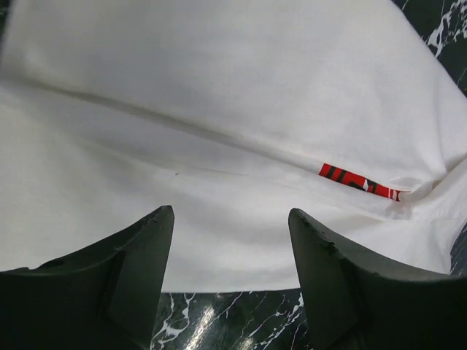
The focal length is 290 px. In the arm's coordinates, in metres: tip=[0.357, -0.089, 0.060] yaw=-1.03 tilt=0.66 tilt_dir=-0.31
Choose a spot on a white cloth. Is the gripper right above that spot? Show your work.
White cloth: pixel (270, 90)
Where the gripper would land: (193, 177)
Gap right in the picture ≈ 0.057 m
Gap up in the picture ≈ 0.052 m
Picture right, in the arm's axes = (cos(yaw), sin(yaw)) = (cos(-1.03), sin(-1.03)) = (0.515, -0.857)
Picture up, in the arm's axes = (-sin(yaw), cos(yaw)) = (0.857, 0.515)
Move = gap right * picture right + gap up * picture up = 0.057 * (0.515, -0.857) + 0.052 * (0.857, 0.515) = (0.074, -0.022) m
Goal = tip + move = (0.357, -0.089) + (0.074, -0.022) = (0.431, -0.111) m
Distance to move = sqrt(0.074^2 + (-0.022)^2) = 0.077 m
Lined up (within 0.02 m)? 0.077 >= 0.02, so no
